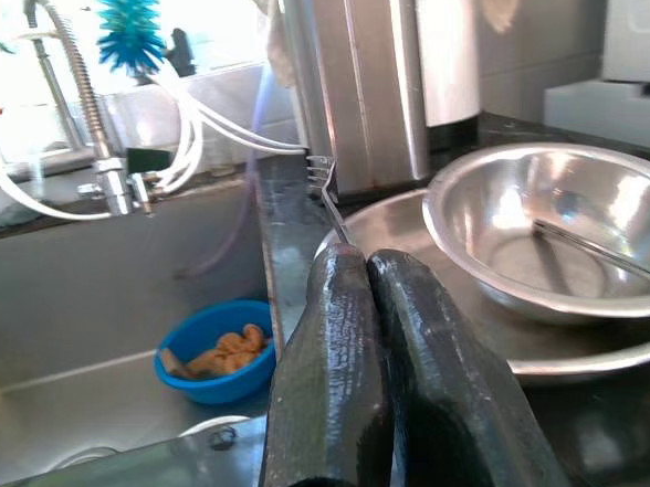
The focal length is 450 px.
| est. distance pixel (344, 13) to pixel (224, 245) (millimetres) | 341 |
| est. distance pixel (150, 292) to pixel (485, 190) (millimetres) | 496 |
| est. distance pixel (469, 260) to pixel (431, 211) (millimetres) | 38 |
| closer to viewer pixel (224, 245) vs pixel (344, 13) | pixel (344, 13) |
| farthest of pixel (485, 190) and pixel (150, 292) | pixel (150, 292) |
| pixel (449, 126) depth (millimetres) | 503 |
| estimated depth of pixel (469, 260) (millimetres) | 176 |
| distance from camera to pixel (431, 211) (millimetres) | 206 |
